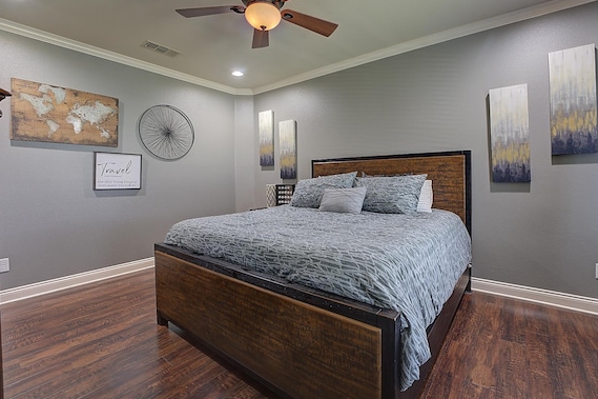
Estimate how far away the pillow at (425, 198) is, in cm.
282.6
